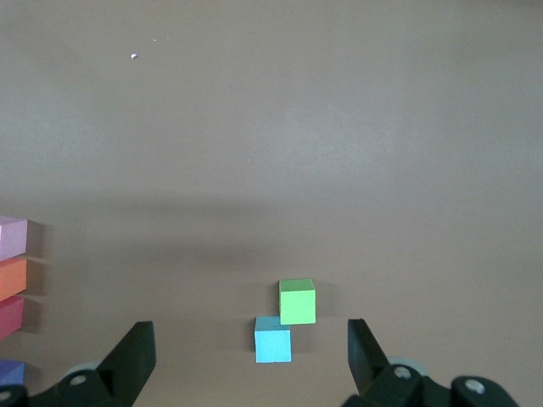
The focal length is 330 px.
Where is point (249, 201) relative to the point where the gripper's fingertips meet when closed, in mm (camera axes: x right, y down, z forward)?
(-33, -66, 431)

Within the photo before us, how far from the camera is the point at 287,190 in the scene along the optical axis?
0.593 m

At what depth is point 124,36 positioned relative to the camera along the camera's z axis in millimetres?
564

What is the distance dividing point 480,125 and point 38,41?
79.0cm

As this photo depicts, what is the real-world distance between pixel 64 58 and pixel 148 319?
1.618ft

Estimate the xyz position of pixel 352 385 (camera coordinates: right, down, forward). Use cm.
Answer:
(15.4, 35.1, 63.4)

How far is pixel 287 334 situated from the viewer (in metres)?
0.566

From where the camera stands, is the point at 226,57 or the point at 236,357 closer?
the point at 226,57

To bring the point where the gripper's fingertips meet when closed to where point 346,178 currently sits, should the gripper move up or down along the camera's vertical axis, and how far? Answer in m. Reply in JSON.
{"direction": "up", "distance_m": 0.107}

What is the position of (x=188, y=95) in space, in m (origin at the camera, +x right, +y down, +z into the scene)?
(-0.149, -0.192, 0.575)

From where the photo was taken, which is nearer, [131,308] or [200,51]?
[200,51]

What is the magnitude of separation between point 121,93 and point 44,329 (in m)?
0.467

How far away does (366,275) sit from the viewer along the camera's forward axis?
24.04 inches

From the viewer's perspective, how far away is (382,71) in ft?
1.876

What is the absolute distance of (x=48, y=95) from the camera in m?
0.574

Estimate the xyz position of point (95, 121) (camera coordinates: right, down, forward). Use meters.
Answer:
(-0.316, -0.148, 0.579)

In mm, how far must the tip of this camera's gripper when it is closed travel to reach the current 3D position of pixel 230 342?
508

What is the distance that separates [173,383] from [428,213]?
58.2 cm

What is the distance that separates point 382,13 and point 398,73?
0.104 m

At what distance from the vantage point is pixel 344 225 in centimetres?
60.1

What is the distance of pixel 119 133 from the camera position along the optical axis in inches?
22.91

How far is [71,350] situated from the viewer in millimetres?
624

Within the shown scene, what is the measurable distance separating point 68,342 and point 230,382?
1.050 ft

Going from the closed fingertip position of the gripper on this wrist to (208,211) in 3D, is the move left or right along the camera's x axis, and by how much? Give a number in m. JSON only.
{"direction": "left", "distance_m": 0.107}
